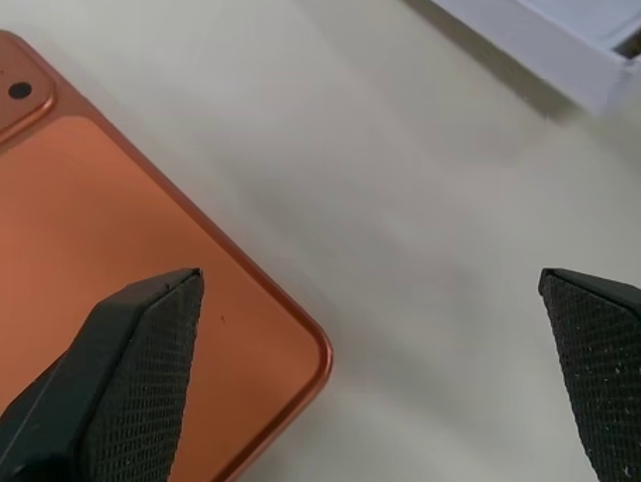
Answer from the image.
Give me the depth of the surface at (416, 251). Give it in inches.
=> Measured from the camera, the surface at (416, 251) is 6.7 inches away.
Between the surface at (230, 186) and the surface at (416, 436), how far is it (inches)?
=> In the real scene, the surface at (416, 436) and the surface at (230, 186) are separated by 3.7 inches, point to point.
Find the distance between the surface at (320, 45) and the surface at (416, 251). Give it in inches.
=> A string stretched from the surface at (320, 45) to the surface at (416, 251) would measure 3.5 inches.
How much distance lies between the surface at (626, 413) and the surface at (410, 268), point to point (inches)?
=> The distance separating the surface at (626, 413) and the surface at (410, 268) is roughly 3.8 inches.
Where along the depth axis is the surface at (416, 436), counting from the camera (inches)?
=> In camera coordinates, the surface at (416, 436) has a depth of 5.7 inches.
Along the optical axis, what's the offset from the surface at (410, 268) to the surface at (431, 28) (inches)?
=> The depth of the surface at (431, 28) exceeds that of the surface at (410, 268) by 1.6 inches.
